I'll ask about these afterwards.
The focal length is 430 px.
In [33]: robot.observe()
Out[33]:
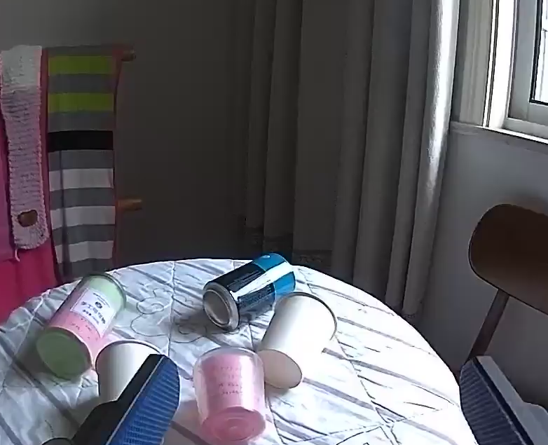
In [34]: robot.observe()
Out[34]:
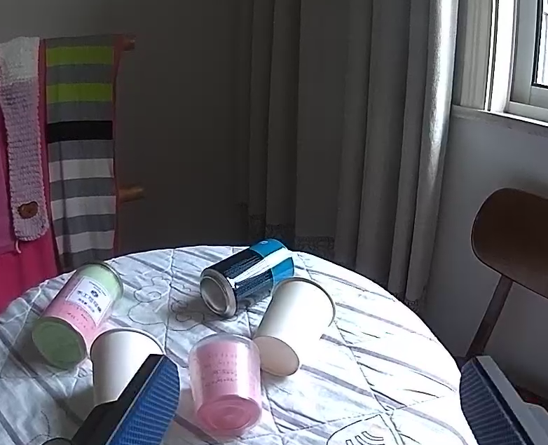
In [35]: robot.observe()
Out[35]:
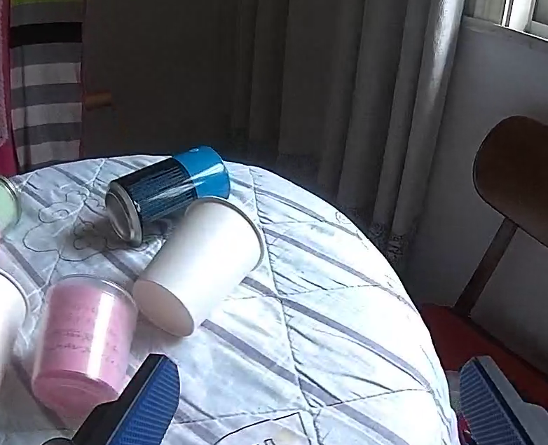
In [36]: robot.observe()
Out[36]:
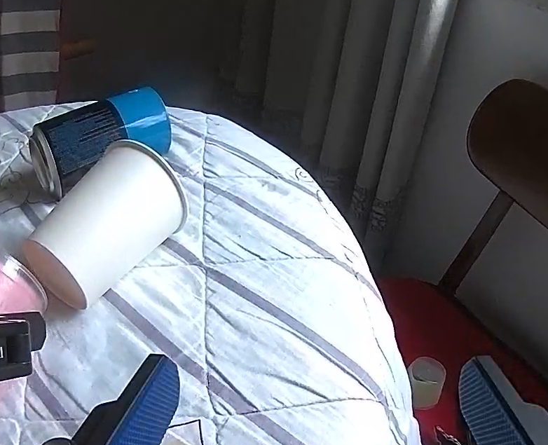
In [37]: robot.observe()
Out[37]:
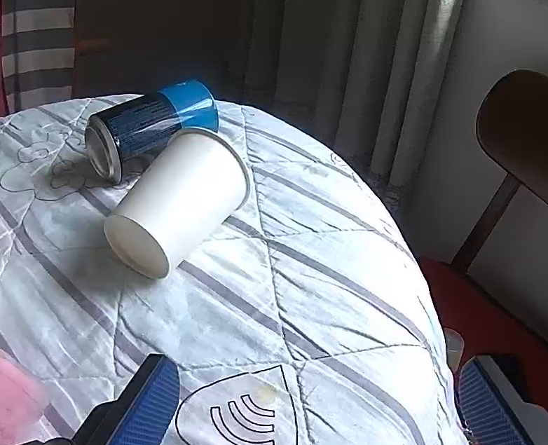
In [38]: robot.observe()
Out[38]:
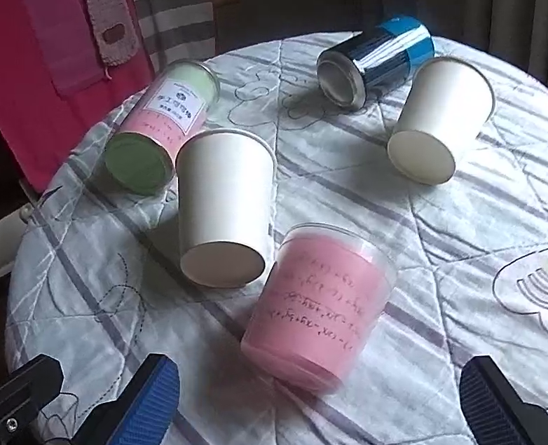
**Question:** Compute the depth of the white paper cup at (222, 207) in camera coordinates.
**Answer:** 25.3 centimetres.

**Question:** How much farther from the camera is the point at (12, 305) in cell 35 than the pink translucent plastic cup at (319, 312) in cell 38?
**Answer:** 6.2 centimetres.

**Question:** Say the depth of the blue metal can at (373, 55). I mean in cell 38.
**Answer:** 35.9 centimetres.

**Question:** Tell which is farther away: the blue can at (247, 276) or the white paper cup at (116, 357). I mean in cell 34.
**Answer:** The blue can.

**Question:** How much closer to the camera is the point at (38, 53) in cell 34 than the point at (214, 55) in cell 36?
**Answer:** 42.8 centimetres.

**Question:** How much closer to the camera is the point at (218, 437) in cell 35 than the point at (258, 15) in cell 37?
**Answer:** 87.3 centimetres.

